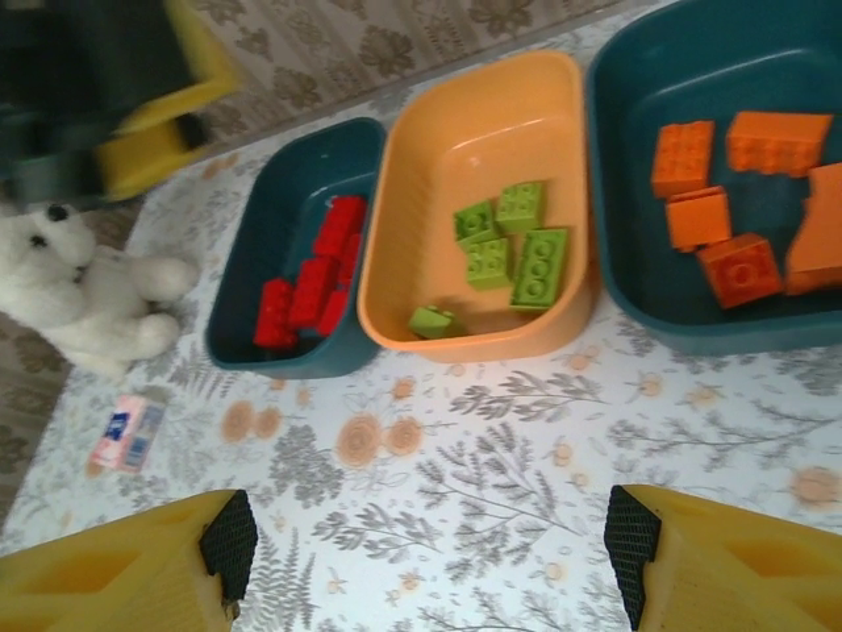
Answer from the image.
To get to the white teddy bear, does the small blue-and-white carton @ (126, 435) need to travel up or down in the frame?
Up.
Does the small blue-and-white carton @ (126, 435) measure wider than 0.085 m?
No.
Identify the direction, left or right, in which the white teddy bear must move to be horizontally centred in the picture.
Right.
